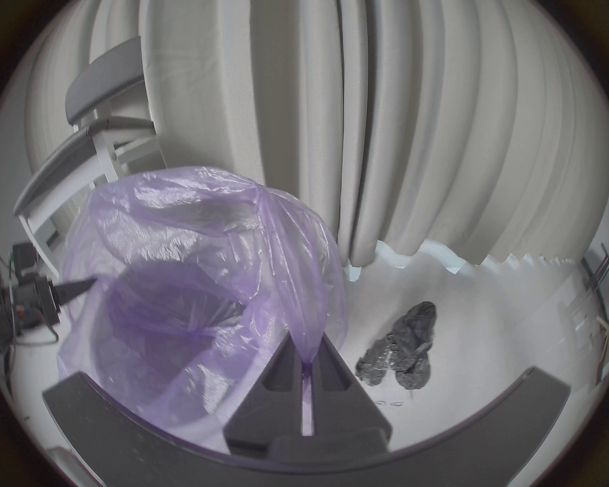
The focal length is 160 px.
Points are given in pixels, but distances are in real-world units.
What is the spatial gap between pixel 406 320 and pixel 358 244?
0.217 meters

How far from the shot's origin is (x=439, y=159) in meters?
0.272

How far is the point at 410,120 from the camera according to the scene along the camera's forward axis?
0.261 m

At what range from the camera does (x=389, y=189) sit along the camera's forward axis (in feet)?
0.961

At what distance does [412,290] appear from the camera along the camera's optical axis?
15.51 inches

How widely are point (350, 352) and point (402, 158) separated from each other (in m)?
0.447

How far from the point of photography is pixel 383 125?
20.9 centimetres

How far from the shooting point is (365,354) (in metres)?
0.231

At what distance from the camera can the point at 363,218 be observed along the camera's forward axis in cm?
33.3

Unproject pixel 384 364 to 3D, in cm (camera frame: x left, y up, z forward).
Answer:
(-11.8, -17.5, 19.3)

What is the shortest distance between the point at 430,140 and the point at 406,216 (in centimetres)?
19.7

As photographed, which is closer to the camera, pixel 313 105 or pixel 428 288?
pixel 313 105

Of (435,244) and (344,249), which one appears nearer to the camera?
(344,249)

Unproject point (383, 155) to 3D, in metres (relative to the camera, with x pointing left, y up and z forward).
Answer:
(-0.137, 0.153, 0.242)

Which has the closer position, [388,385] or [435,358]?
[388,385]

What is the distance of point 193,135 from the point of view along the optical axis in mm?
276

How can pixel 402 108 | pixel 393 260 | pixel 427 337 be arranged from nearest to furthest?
pixel 427 337, pixel 402 108, pixel 393 260

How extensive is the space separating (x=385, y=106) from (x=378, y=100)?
14 millimetres

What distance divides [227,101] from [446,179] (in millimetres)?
524

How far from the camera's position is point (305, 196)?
1.287 feet

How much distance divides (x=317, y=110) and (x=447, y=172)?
0.328 meters

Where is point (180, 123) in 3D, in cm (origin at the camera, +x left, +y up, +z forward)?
(26.3, 25.7, 24.4)

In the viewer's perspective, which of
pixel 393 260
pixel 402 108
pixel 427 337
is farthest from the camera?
pixel 393 260
